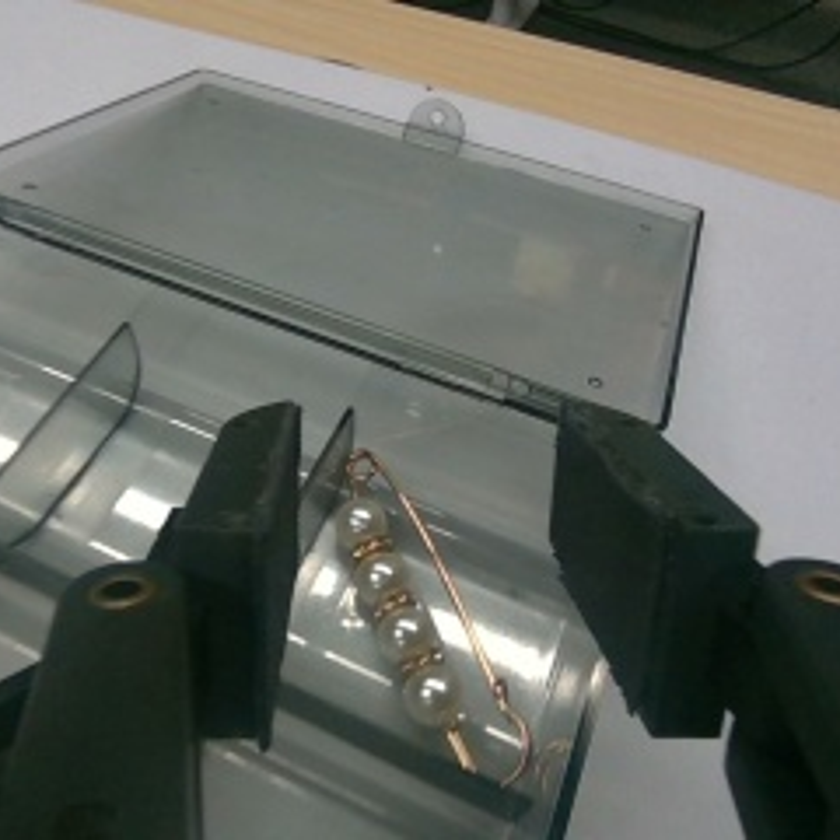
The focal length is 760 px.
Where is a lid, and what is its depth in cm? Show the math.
Pixel: (320, 229)
Edges: (55, 130), (681, 332)
Apparent span = √((681 - 55)² + (332 - 130)²) = 658 px
Real span ≈ 19.5 cm
Depth = focal length × real span / apparent span = 760 × 19.5 / 658 = 22.5 cm
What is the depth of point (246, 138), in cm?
26.3
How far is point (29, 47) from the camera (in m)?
0.31
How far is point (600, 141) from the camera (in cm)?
27.2
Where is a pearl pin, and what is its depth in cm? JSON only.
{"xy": [397, 614], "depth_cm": 16.1}
